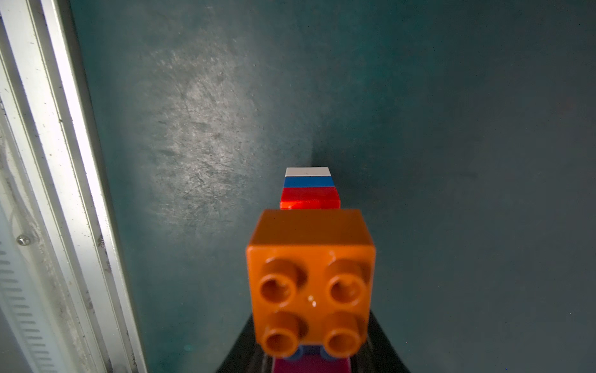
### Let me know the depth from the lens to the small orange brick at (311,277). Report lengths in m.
Approx. 0.059 m

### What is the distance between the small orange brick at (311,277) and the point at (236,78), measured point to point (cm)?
Approx. 17.3 cm

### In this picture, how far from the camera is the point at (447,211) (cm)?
Approx. 22.7 cm

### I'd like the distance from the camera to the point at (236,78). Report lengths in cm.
Approx. 18.2 cm

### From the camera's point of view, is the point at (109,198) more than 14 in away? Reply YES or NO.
NO

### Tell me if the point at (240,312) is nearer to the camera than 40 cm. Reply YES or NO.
YES

